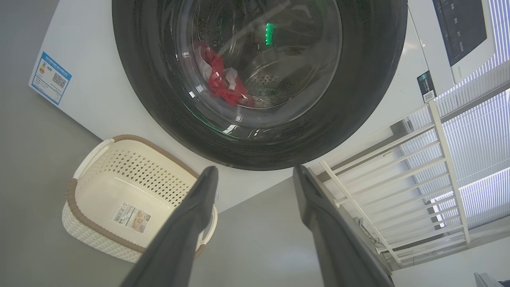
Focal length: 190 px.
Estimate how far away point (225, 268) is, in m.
0.644
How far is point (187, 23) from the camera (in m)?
0.369
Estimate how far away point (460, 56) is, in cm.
34.6
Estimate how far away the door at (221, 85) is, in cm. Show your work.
True size: about 48.2 cm
Edge pixels: (131, 85), (389, 85)
Apparent size = 389 - 131 = 258 px
Depth = focal length * true size / apparent size = 190 * 48.2 / 258 = 35.5 cm
